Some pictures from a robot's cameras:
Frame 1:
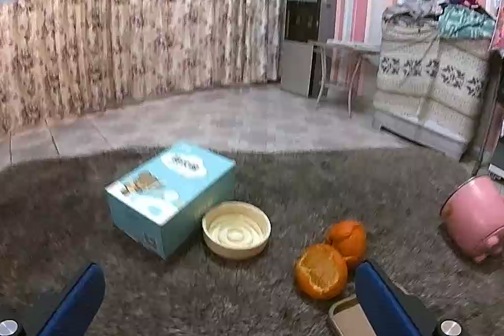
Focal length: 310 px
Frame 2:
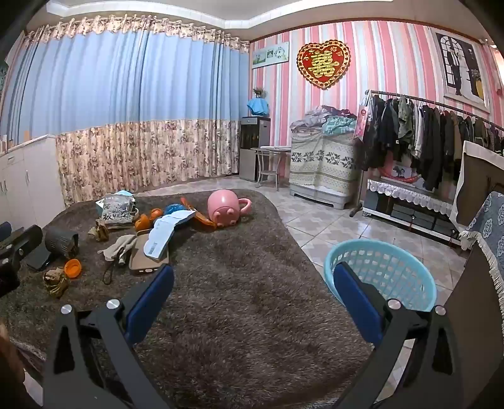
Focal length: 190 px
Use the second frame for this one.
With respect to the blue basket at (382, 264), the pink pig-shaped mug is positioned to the left in the frame.
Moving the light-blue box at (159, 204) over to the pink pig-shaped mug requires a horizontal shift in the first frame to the right.
